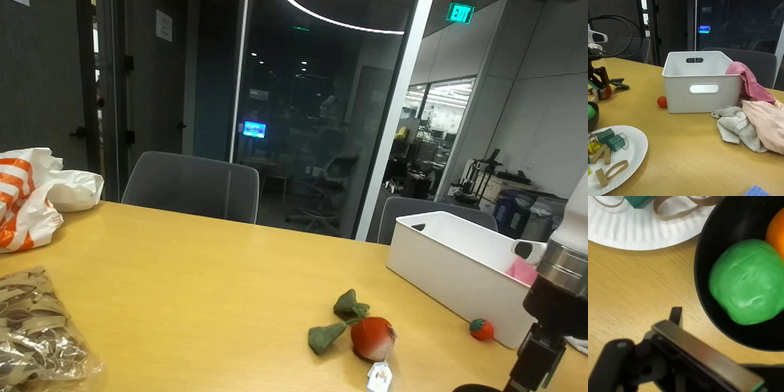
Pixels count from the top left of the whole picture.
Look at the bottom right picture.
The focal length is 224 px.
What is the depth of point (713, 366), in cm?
8.2
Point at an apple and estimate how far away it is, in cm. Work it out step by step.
Position in the image: (752, 282)
Edge pixels: (725, 250), (777, 314)
Size in the image = sqrt((777 - 725)**2 + (314 - 250)**2) = 82 px
Actual size ~ 7.4 cm
Distance from the camera = focal length * actual size / size in the image = 224 * 7.4 / 82 = 20.2 cm
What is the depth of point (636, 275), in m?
0.252
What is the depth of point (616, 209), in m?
0.225
